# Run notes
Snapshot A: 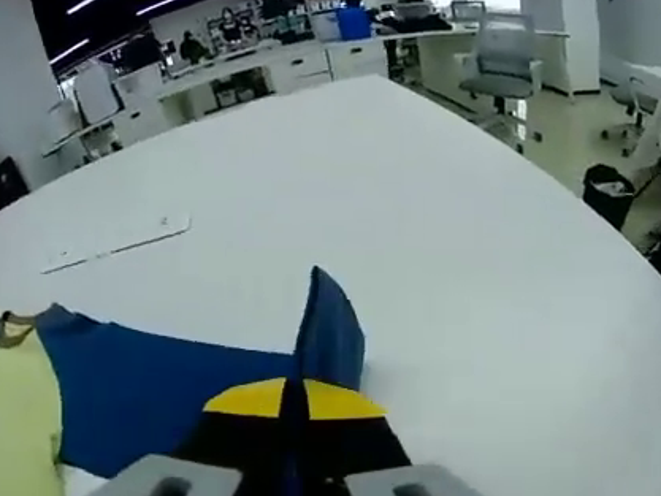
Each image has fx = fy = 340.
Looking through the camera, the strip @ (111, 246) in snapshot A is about 40.3 cm away.
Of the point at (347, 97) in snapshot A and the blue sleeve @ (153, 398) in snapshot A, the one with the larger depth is the point at (347, 97) in snapshot A.
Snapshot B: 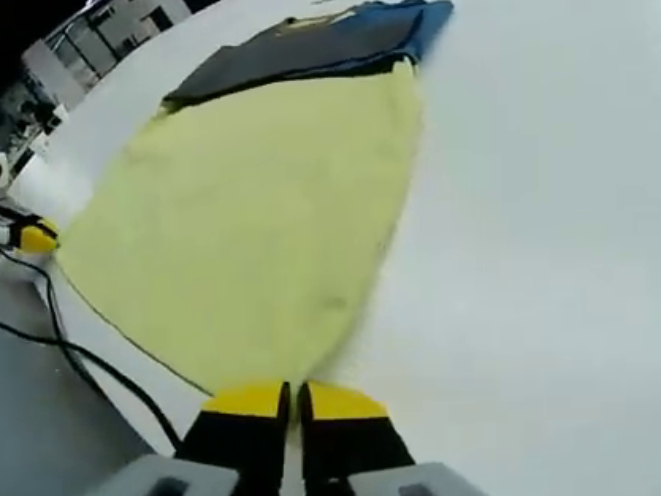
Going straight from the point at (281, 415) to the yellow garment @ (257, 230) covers 11.4 cm.
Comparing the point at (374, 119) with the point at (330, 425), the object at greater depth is the point at (374, 119).
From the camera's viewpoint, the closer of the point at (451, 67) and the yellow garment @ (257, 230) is the yellow garment @ (257, 230).
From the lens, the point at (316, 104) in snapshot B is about 23.6 cm away.
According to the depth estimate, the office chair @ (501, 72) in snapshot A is 191.2 cm from the camera.
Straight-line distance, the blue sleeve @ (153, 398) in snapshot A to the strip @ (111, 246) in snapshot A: 28.5 cm.
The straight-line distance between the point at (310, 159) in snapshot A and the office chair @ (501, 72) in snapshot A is 220.3 cm.
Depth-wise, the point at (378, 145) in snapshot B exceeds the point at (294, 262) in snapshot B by 2.6 cm.
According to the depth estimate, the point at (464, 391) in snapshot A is 17.8 cm from the camera.
